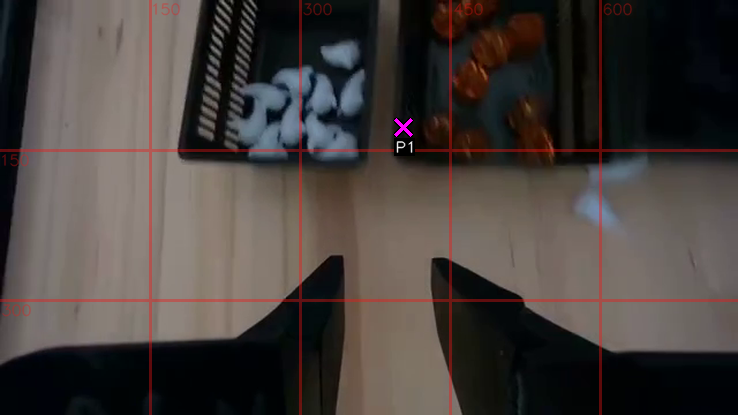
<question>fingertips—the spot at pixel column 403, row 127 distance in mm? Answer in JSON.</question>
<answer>{"answer_mm": 114}</answer>
